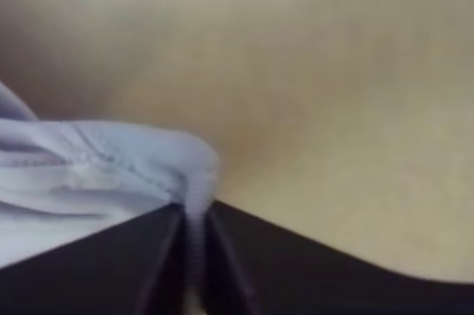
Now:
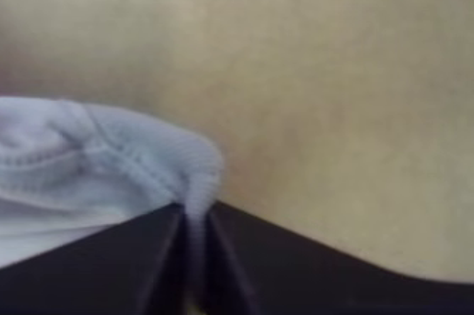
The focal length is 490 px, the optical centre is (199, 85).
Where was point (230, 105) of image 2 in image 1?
[319, 19]
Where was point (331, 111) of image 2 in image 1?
[413, 34]
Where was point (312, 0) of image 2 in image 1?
out of view
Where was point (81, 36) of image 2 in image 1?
out of view
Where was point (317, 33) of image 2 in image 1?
out of view
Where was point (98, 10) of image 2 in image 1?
out of view
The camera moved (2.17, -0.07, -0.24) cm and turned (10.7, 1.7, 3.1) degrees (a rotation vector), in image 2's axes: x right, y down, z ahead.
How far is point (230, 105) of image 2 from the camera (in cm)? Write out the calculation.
In image 1: (319, 19)
Lens distortion: small
Corrected for the turn = (319, 19) rotated by (-10.7, -1.7, -3.1) degrees = (301, 105)
Disparity in x = 301 - 230 = 71 px
Pixels from centre = 301 - 199 = 102 px
Depth = (focal length * move right - pixels from centre * move ahead) / disparity = (490 * 2.17 - 102 * (-0.24)) / 71 = (1063.3 - (-24.48)) / 71 = 1087.78 / 71 = 15.3 cm
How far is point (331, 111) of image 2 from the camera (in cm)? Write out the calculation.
In image 1: (413, 34)
Lens distortion: too large to triangulate
Depth by eye: about 14.9 cm
